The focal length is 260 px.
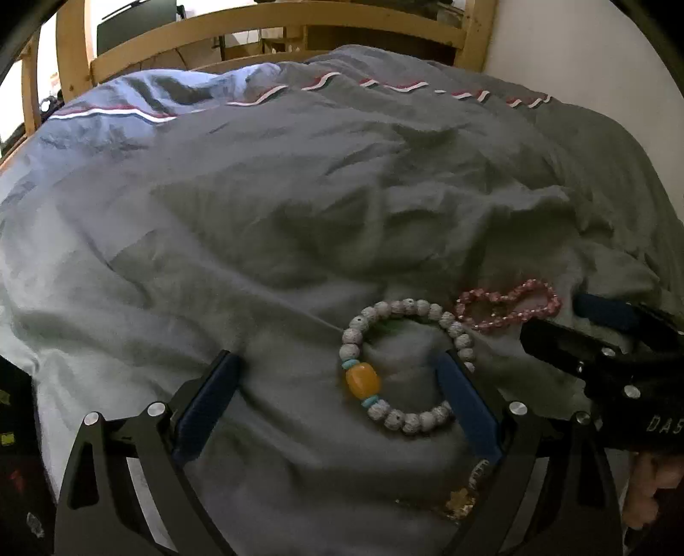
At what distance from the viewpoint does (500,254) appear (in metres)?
0.15

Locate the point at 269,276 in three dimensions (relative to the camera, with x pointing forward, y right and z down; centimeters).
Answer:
(12.5, -3.4, -0.4)

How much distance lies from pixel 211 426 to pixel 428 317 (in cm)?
10.9

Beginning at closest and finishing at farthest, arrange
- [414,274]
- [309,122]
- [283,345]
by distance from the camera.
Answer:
[283,345]
[414,274]
[309,122]

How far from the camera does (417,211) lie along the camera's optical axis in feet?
0.47

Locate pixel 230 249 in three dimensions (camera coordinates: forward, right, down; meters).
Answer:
(0.125, -0.055, -0.018)

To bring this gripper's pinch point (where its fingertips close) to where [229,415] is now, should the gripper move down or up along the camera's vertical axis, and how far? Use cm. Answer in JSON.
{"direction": "down", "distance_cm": 1.8}

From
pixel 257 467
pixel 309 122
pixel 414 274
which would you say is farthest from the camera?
pixel 309 122

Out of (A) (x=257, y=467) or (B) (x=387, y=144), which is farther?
(B) (x=387, y=144)

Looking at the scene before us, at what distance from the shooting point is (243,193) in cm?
13.3

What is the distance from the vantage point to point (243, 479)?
7.8 cm

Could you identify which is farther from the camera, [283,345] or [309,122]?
[309,122]

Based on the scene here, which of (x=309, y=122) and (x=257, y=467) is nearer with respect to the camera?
(x=257, y=467)

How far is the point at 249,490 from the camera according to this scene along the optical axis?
0.07m

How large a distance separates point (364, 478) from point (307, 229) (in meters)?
0.12

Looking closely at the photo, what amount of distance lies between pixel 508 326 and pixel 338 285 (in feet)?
0.33

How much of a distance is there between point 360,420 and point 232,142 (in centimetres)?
21.0

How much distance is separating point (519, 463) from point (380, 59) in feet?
1.60

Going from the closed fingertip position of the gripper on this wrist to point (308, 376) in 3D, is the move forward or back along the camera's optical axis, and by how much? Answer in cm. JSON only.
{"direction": "back", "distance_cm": 2.7}

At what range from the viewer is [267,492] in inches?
2.99

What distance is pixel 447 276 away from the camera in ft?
0.45

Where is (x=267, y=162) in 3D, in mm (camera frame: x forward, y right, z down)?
(148, -45, -76)

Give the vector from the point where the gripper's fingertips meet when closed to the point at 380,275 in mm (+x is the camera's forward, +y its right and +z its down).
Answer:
(5, 21, -40)

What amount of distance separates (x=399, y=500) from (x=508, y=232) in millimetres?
166

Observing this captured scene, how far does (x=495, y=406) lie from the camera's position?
0.07m

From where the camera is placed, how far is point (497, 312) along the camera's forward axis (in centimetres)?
13.6

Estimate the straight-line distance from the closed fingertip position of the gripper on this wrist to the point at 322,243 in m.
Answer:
0.06
